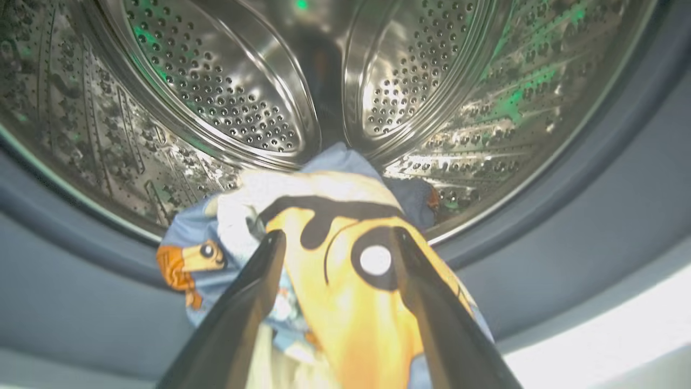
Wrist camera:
1. camera to pixel (346, 40) distance pls
Report lengths in inches. A rough figure will do.
Its depth is about 12 in.
2. In three-dimensional space, how far apart are pixel (380, 14) and pixel (309, 54)? Report lengths in inches. A rough figure will do.
Approximately 4 in.
3. camera to pixel (309, 54) distance pls
Report lengths in inches. A rough figure will do.
It's about 13 in away.
